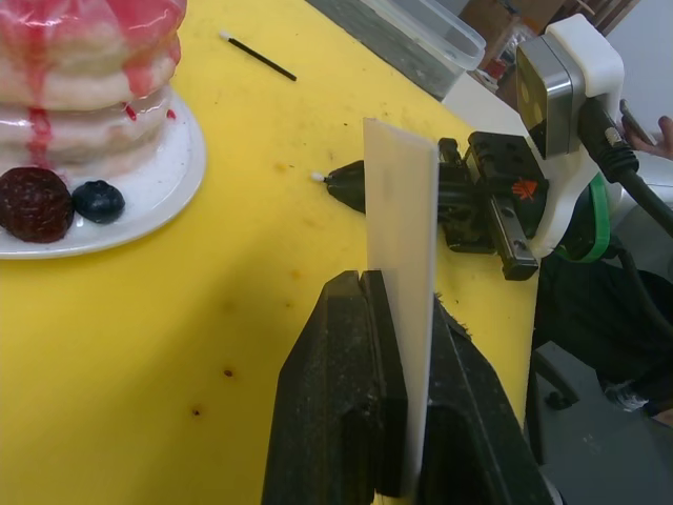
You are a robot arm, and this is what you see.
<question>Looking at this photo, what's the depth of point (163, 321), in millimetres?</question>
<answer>The depth is 129 millimetres.</answer>
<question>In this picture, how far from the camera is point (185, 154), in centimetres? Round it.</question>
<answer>About 16 centimetres.</answer>
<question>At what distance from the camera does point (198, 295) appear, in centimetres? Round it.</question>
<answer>Estimated at 14 centimetres.</answer>
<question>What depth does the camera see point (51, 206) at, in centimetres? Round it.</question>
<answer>That's 11 centimetres.</answer>
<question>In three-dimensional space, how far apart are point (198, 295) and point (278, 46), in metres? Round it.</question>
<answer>It comes to 0.22 metres.</answer>
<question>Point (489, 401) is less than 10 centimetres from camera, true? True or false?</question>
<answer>true</answer>
